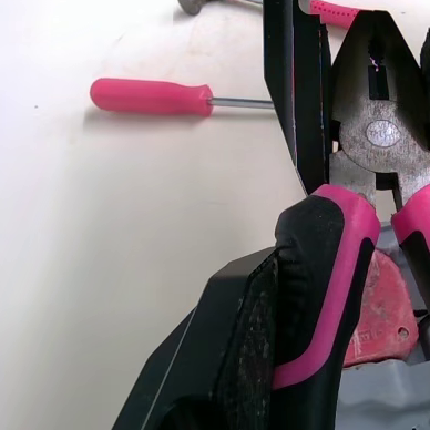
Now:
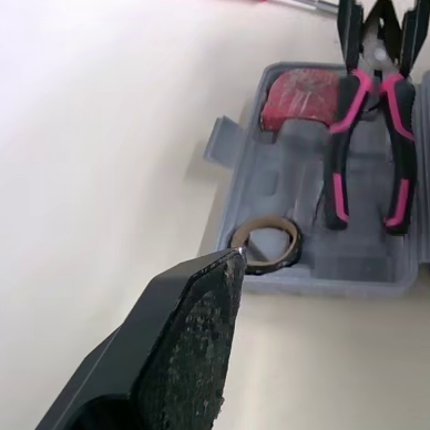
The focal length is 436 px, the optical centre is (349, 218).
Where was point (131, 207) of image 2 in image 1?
out of view
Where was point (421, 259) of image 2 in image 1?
out of view
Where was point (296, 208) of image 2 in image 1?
out of view
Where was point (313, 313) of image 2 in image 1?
out of view
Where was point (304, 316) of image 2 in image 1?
out of view
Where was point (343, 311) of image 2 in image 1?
out of view
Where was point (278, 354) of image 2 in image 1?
out of view
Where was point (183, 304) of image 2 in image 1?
on the gripper
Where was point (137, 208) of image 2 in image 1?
out of view
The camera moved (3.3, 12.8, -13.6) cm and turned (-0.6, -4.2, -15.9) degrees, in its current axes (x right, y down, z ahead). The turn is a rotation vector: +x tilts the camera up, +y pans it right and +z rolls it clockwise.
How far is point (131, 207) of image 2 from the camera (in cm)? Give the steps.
Same point in image 1: out of view, so can't triangulate
Estimated depth ≈ 28.7 cm
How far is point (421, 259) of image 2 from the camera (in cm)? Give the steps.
Same point in image 1: out of view, so can't triangulate
Estimated depth ≈ 24.1 cm
